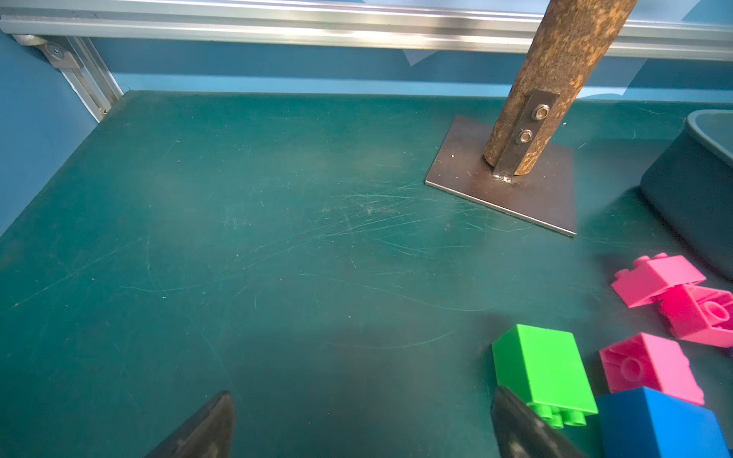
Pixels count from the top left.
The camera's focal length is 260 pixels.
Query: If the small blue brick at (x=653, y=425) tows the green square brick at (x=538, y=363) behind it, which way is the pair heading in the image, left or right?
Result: right
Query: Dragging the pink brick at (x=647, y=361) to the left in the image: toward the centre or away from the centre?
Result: toward the centre
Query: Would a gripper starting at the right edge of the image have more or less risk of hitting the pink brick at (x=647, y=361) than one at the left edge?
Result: more
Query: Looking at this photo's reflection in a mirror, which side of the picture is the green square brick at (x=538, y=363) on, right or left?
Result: left
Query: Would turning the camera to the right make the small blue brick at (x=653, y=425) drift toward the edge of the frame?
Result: no
